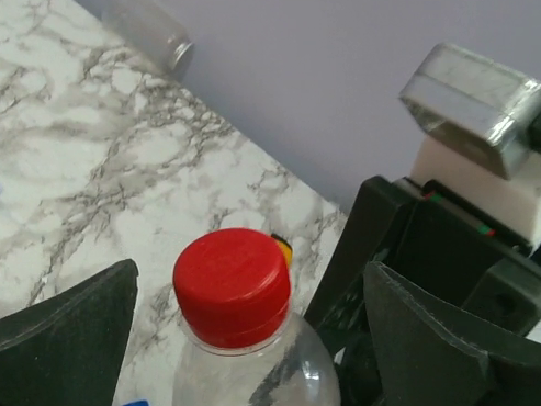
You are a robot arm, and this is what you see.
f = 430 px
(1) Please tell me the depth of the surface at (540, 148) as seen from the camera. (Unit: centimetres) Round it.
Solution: Roughly 14 cm from the viewpoint.
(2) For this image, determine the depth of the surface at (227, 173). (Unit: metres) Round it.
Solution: It's roughly 0.63 m from the lens.
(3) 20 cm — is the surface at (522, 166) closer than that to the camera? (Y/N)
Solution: Y
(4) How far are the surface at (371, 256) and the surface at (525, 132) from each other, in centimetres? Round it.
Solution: About 8 cm apart.
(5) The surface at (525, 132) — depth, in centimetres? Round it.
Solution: It's 13 cm away.
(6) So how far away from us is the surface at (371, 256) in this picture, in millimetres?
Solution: The surface at (371, 256) sits about 185 mm away.
